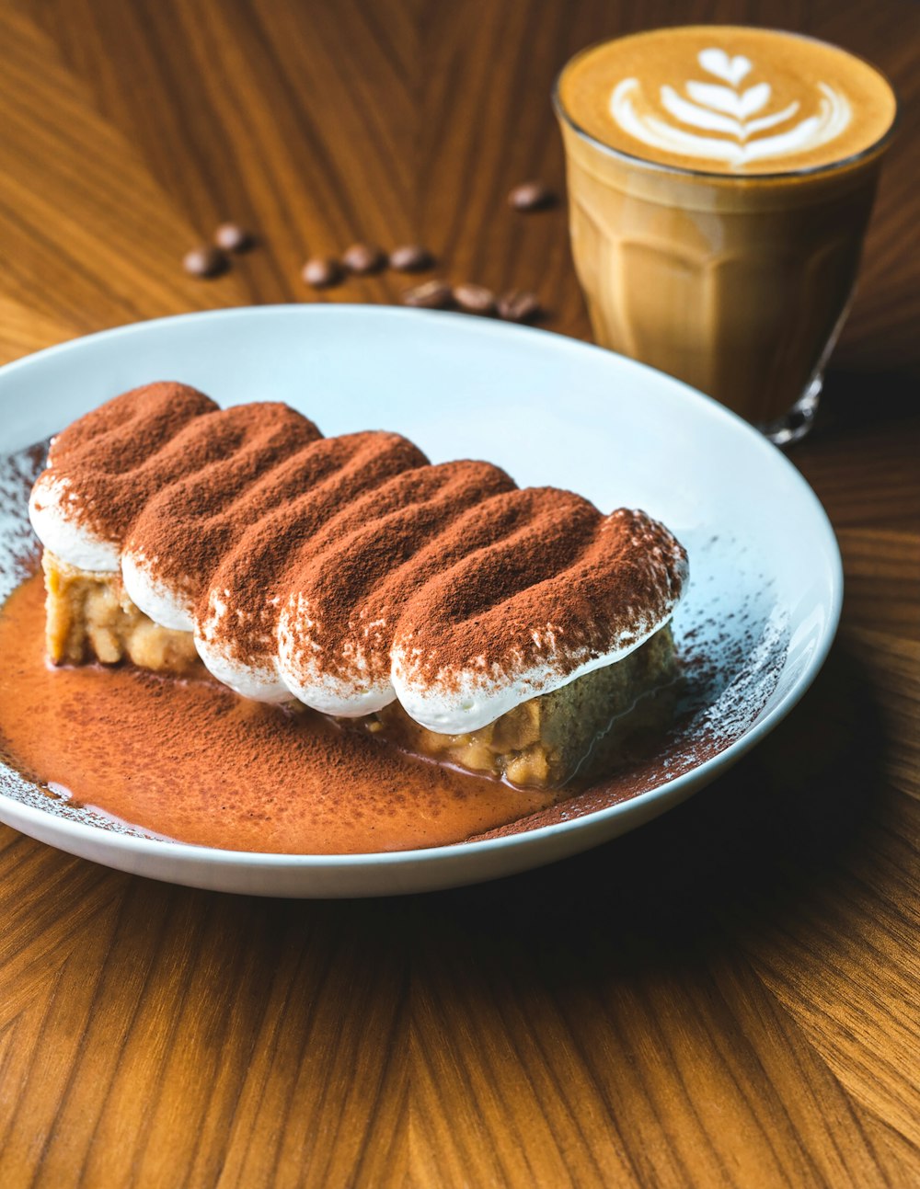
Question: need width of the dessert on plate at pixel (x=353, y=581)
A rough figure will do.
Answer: About 56 mm.

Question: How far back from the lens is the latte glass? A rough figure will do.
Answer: About 476 mm.

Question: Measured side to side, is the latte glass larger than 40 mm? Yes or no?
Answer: Yes.

